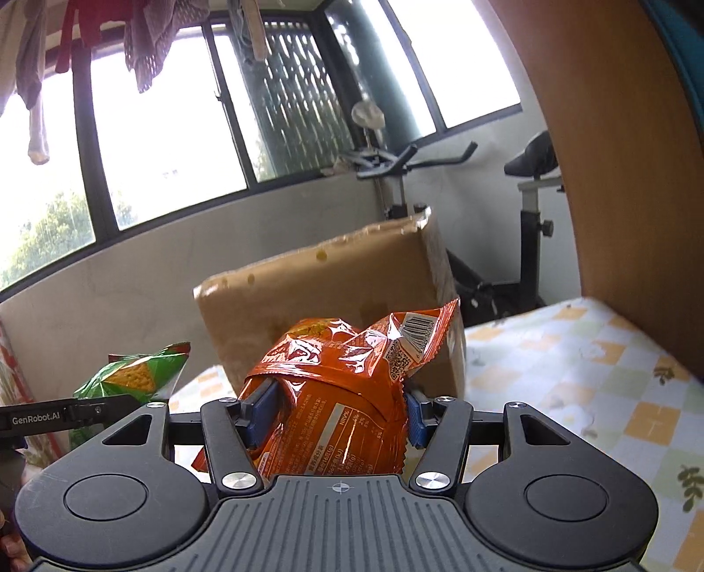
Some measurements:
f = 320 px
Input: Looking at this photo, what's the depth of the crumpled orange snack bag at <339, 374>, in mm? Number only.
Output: 123
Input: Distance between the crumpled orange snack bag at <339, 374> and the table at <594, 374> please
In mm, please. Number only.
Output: 361
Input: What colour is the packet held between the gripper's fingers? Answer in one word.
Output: Orange
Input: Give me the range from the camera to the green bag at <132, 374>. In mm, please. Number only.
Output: 223
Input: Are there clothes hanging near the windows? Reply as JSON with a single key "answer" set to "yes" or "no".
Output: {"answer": "yes"}
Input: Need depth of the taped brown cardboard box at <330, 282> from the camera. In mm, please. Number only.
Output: 316
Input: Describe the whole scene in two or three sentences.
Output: A gripper holds a shiny packet above a surface with a checked, patterned covering, with a large box and another packet behind it. In the background, an exercise bike stands in the corner beneath dark-framed windows, and laundry hangs at the top left.
